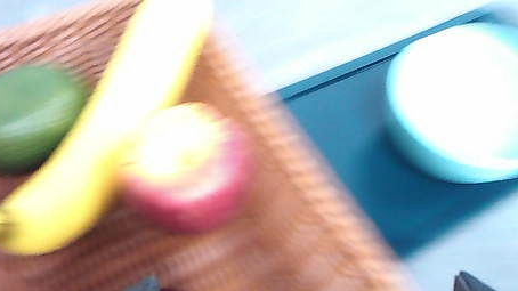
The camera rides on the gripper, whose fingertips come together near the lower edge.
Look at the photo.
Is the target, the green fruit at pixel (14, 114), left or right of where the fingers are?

Easy: left.

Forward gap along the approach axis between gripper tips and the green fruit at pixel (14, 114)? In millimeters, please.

That'd be 187 millimeters.

